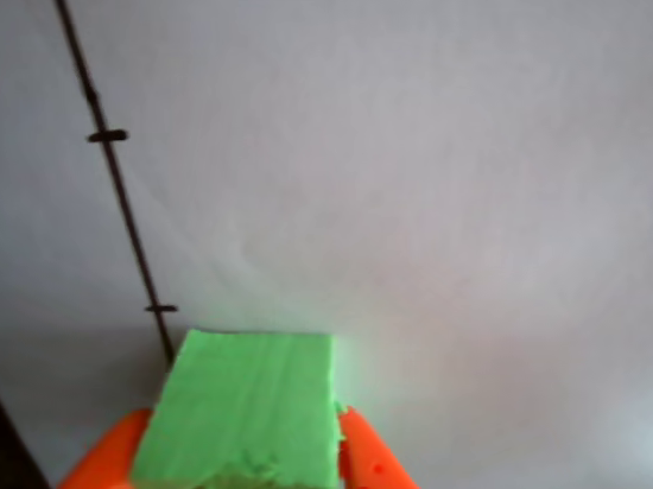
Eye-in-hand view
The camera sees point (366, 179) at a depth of 85 mm.
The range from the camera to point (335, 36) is 73 mm.
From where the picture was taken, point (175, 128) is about 80 mm away.
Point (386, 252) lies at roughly 93 mm from the camera.
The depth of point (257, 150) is 82 mm.
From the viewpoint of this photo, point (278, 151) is 82 mm away.
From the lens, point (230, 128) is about 80 mm away.
